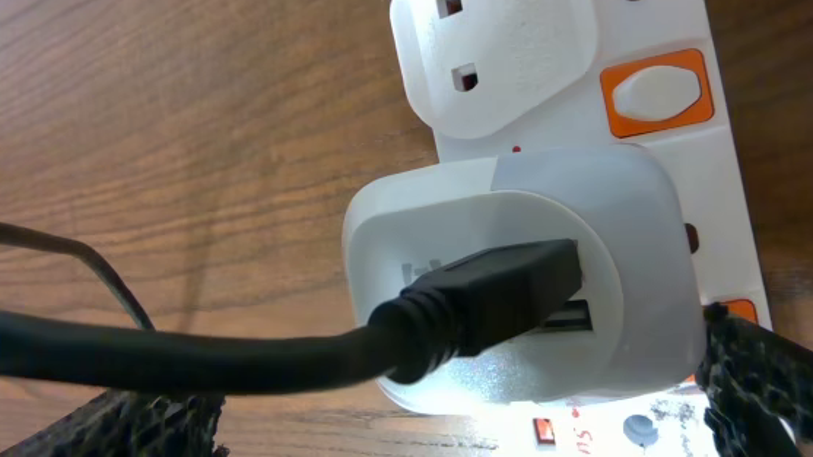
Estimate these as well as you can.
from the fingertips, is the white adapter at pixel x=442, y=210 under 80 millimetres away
Yes.
